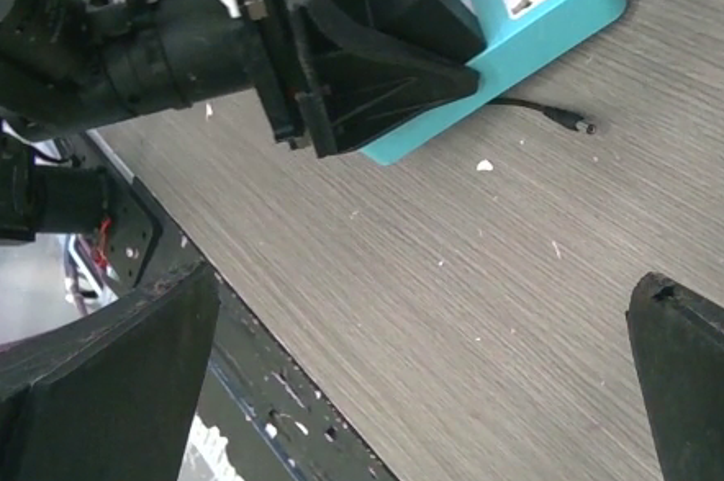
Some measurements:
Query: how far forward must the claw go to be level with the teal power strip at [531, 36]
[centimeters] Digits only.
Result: 20.0
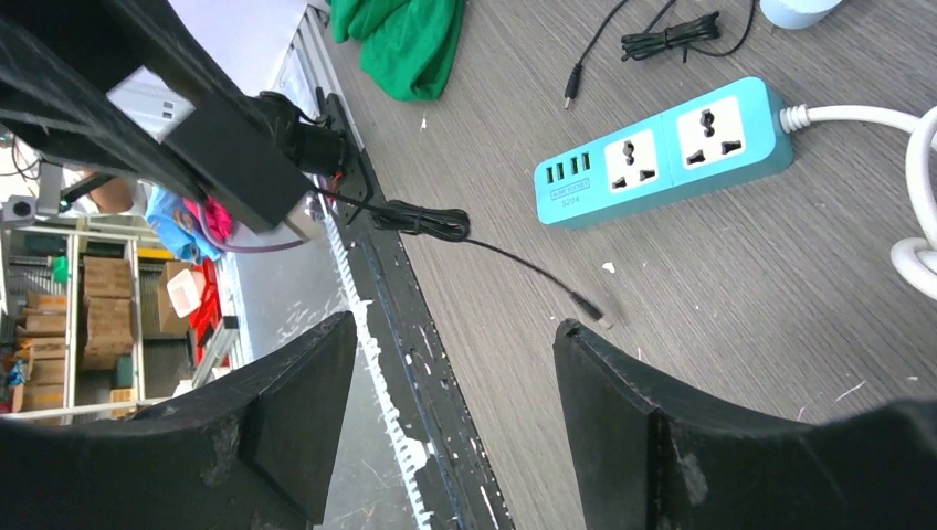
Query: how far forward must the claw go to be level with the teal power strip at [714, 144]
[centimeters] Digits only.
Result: 14.4
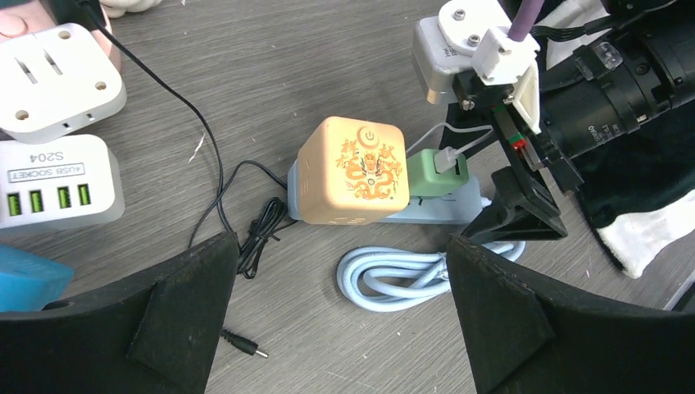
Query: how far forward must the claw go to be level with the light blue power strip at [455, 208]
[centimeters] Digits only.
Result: 10.9
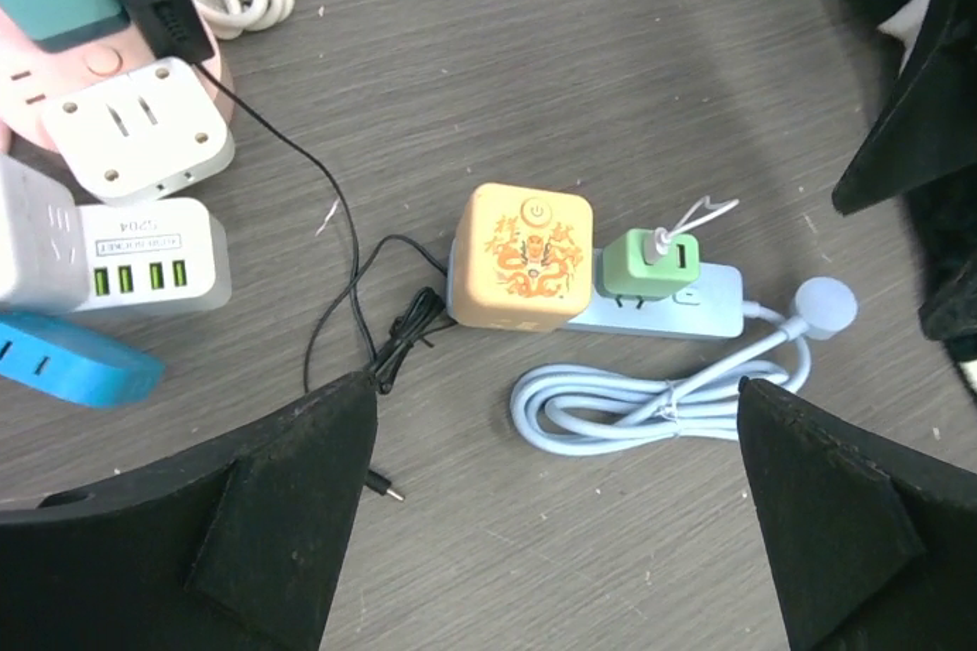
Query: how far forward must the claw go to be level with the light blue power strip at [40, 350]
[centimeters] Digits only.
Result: 4.7
